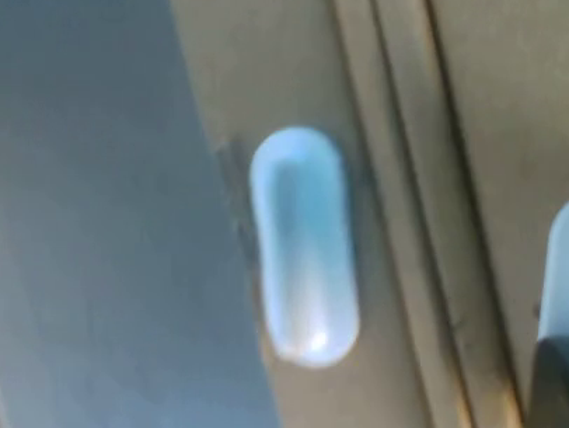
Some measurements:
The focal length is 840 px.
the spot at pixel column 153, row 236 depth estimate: 0.158 m
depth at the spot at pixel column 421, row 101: 0.127 m
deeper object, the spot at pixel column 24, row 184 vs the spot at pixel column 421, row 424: The spot at pixel column 24, row 184
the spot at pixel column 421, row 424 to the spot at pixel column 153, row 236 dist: 0.059 m
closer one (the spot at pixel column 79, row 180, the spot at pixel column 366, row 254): The spot at pixel column 366, row 254
